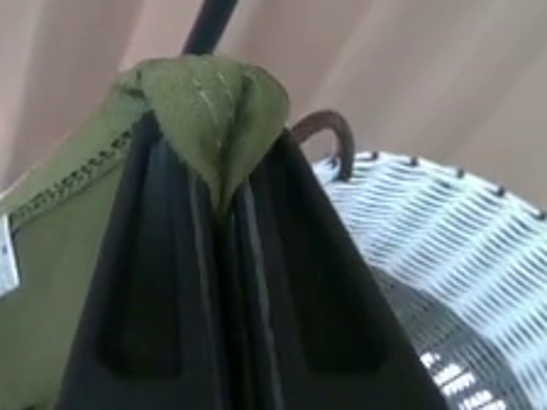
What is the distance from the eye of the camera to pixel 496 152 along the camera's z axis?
2.750 feet

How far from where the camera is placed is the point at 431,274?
76.6 centimetres

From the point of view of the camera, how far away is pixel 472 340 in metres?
0.804

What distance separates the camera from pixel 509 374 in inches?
31.34

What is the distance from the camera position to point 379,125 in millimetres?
841

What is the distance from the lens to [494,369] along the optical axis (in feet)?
2.647

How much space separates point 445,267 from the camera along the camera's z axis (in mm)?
754

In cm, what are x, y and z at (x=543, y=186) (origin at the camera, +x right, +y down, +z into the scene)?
(26.9, -2.0, 85.7)

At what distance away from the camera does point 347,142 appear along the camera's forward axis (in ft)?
1.940

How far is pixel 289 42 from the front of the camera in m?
0.787

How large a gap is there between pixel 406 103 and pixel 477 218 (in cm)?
15.9

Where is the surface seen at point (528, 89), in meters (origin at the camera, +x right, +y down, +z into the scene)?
(0.234, -0.110, 0.781)

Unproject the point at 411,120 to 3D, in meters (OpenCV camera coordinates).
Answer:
(0.135, -0.086, 0.830)
